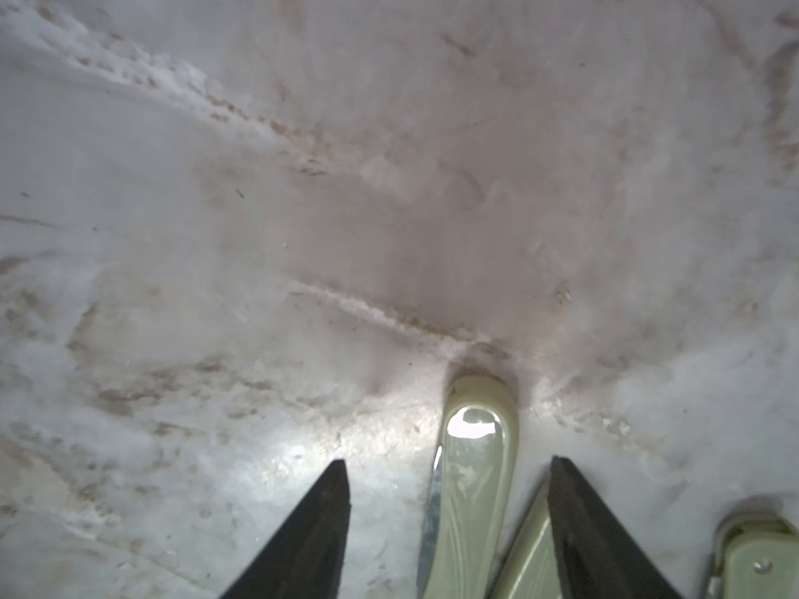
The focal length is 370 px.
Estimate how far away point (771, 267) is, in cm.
10.0
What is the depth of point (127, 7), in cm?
8.5
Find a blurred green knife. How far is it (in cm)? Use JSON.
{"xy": [473, 456], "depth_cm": 10.3}
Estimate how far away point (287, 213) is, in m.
0.097
